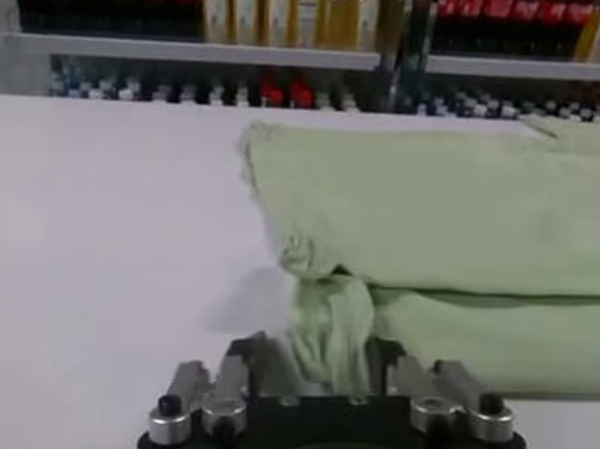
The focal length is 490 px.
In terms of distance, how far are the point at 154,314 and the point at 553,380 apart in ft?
0.70

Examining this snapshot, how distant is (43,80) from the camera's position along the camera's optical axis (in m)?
1.30

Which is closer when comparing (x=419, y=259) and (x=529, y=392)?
(x=529, y=392)

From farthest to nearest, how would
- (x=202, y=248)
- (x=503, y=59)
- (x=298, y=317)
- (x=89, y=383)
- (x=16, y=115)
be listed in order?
(x=503, y=59)
(x=16, y=115)
(x=202, y=248)
(x=298, y=317)
(x=89, y=383)

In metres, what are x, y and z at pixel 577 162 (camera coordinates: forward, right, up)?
(0.477, 0.267, 0.060)

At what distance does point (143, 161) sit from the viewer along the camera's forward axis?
16.36 inches

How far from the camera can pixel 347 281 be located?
0.963ft

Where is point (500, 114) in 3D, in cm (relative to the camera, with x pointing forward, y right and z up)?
(140.3, 56.8, 31.3)

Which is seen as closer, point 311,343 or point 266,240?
point 311,343

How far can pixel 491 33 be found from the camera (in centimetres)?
126.6

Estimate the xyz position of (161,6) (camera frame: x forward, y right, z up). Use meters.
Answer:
(1.141, -0.327, 0.512)

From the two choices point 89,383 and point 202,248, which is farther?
point 202,248

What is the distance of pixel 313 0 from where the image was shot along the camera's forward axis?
117.1 centimetres

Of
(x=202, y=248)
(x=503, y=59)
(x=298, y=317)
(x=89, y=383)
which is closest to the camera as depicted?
(x=89, y=383)

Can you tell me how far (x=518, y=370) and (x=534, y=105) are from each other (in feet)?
4.71

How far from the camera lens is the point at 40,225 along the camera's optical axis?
321 mm

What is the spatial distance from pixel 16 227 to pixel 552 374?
33.5 cm

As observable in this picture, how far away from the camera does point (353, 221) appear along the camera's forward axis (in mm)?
365

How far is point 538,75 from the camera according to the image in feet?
4.24

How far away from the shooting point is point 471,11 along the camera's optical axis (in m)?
1.23

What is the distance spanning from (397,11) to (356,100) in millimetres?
329

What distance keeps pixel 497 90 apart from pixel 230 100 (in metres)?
0.83

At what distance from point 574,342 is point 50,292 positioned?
29.5 cm
